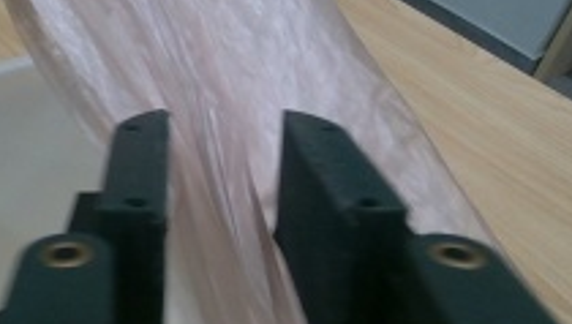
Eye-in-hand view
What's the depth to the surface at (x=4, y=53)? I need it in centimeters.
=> 41.4 cm.
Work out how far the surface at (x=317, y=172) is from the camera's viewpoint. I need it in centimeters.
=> 8.5 cm.
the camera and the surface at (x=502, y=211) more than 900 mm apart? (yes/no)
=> No.
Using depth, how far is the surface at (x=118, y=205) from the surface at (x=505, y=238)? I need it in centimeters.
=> 34.4 cm.
